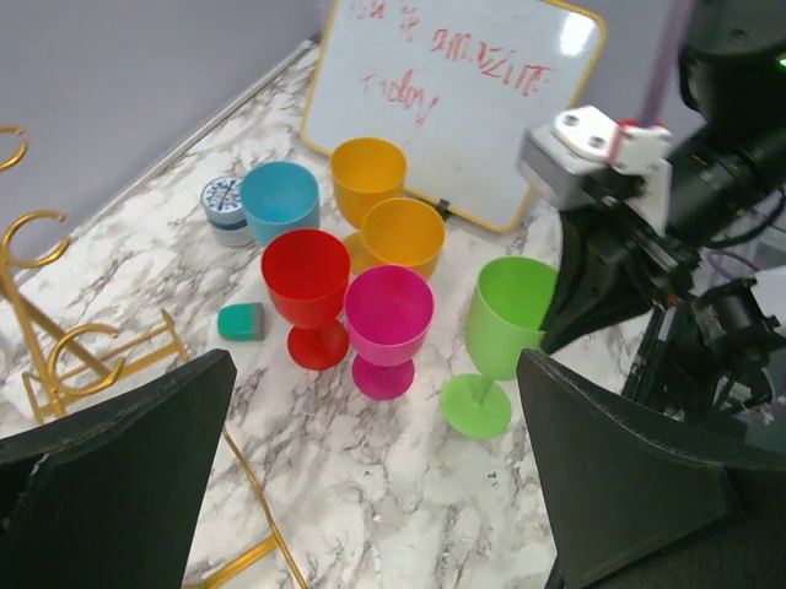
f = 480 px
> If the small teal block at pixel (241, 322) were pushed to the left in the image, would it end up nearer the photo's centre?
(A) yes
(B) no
(B) no
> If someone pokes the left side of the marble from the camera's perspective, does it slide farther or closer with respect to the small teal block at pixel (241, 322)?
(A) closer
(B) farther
(B) farther
